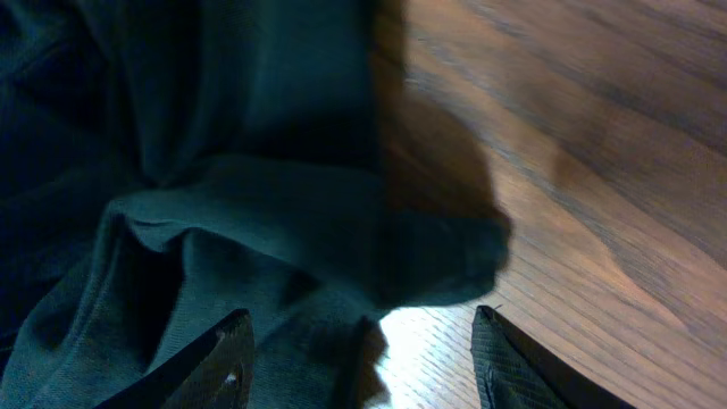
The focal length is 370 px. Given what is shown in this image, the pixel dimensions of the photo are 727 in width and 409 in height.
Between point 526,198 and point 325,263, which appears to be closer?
point 325,263

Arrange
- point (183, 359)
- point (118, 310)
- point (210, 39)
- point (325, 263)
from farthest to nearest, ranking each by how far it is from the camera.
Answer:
point (210, 39)
point (118, 310)
point (325, 263)
point (183, 359)

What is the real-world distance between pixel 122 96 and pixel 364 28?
114 millimetres

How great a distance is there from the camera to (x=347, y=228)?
0.11 meters

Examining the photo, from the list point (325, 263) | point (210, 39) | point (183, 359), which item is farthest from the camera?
point (210, 39)

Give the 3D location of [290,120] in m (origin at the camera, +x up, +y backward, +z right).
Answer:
(0.032, -0.145, -0.027)

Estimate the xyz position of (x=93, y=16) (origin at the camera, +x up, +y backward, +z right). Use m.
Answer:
(0.086, -0.169, -0.123)

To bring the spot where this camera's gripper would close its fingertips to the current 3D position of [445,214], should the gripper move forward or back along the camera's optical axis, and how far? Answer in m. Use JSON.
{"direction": "forward", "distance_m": 0.049}

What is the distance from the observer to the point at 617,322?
13.0cm

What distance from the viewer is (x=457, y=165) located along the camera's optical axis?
0.14 metres

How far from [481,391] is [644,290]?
3.09 inches

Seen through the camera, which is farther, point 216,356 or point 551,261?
point 551,261

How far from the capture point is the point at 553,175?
127 mm

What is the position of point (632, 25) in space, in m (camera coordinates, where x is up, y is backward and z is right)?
(0.054, -0.111, 0.083)

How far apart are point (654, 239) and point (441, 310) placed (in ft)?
0.26

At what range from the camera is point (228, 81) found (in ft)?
0.49

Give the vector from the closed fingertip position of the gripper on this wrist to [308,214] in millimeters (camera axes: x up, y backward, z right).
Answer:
(31, -15, -15)

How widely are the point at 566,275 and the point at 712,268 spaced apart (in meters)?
0.04

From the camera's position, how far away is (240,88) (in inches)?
5.90

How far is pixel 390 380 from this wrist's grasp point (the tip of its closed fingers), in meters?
0.09

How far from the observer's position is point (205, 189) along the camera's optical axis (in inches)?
4.44

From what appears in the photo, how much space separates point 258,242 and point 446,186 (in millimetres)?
74

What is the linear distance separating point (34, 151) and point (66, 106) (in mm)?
26

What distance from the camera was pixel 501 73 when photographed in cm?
12.6

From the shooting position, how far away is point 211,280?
0.13m

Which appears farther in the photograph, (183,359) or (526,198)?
(526,198)

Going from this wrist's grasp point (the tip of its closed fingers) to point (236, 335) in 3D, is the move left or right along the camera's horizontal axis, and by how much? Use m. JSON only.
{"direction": "left", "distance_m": 0.028}
